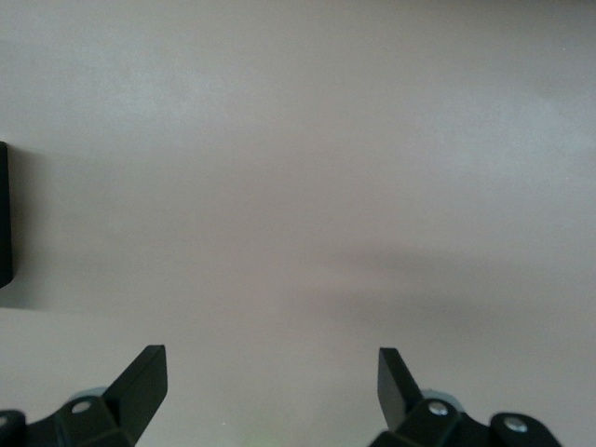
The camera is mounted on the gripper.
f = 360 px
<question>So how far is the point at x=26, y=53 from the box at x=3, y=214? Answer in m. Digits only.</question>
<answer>0.238</answer>
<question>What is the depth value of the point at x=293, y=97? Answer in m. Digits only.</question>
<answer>0.537</answer>
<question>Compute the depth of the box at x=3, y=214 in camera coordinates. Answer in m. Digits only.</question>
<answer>0.533</answer>
